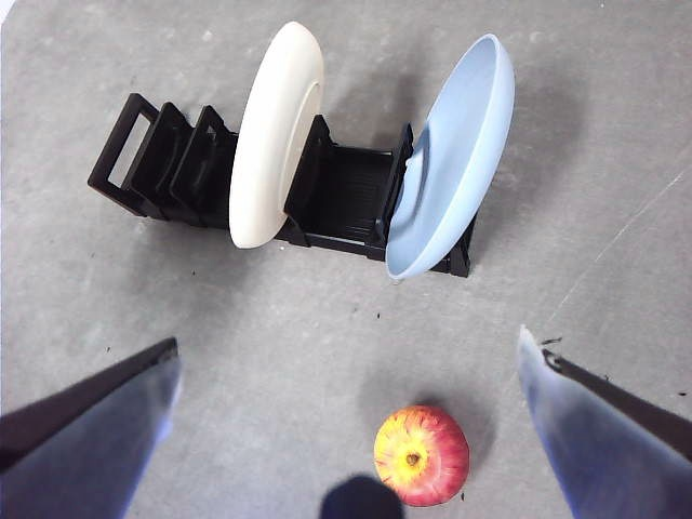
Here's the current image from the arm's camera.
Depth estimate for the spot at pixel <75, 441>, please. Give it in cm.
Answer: Approximately 7.9 cm.
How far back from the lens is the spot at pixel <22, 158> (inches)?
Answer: Maybe 26.6 in.
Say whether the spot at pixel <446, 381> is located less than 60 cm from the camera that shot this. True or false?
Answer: true
